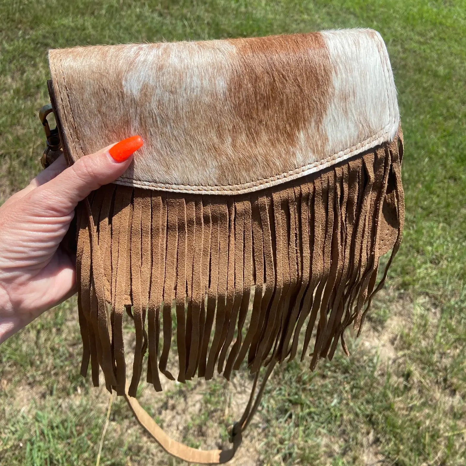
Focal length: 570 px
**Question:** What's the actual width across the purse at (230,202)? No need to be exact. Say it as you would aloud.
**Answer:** Twenty-three centimetres.

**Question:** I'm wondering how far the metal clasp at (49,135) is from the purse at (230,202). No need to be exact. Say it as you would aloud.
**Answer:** Twelve centimetres.

